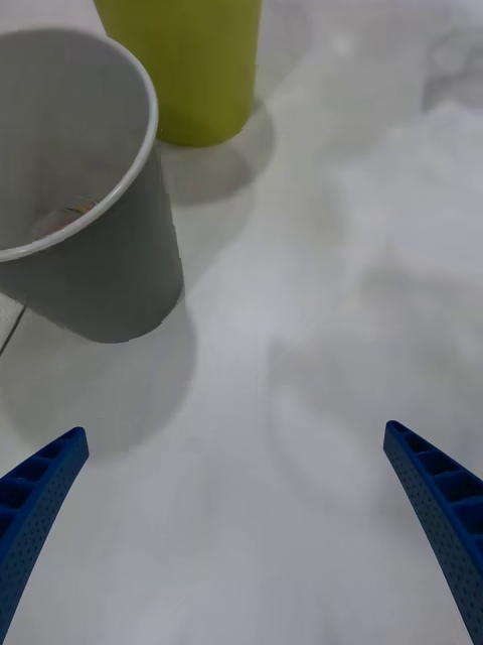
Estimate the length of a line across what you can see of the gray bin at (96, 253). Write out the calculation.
True size ~ 26.9 cm
Edge pixels: (91, 34), (91, 340)
Apparent size = 340 - 34 = 306 px
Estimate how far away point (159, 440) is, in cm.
40.6
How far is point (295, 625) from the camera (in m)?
0.34
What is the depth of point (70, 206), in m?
0.44
